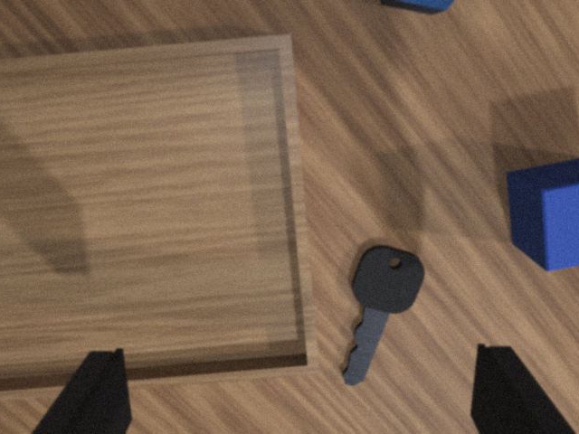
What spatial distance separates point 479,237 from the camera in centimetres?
16.1

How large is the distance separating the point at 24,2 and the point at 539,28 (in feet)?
0.474

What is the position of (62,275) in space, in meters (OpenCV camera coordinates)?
(-0.072, 0.018, 0.161)

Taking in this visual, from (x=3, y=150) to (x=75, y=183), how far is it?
2.2cm

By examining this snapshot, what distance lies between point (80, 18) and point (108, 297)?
0.084 m

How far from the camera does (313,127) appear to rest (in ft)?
0.495

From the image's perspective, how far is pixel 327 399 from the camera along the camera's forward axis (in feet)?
0.584

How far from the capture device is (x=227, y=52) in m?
0.135

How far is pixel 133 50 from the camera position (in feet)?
0.442

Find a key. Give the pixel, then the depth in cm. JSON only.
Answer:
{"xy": [380, 300], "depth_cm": 16.4}

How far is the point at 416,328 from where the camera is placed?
170mm

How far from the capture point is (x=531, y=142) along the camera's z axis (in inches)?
5.98

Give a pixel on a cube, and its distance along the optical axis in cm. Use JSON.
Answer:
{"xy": [571, 212], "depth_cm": 13.3}

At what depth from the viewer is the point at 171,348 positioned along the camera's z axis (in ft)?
0.554

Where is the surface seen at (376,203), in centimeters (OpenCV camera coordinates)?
(2.7, -0.4, 15.8)

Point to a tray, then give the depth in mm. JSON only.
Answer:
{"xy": [111, 220], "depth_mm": 156}
